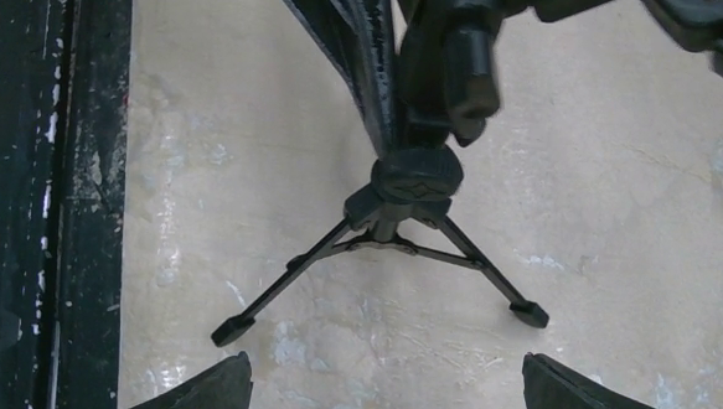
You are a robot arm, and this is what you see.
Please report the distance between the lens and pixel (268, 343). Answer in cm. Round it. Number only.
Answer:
29
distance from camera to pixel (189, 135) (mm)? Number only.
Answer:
327
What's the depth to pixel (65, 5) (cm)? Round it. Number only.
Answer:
35
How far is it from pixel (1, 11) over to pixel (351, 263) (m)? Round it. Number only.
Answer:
0.27
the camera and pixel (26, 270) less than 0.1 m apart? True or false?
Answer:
false
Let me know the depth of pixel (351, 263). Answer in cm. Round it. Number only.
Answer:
30
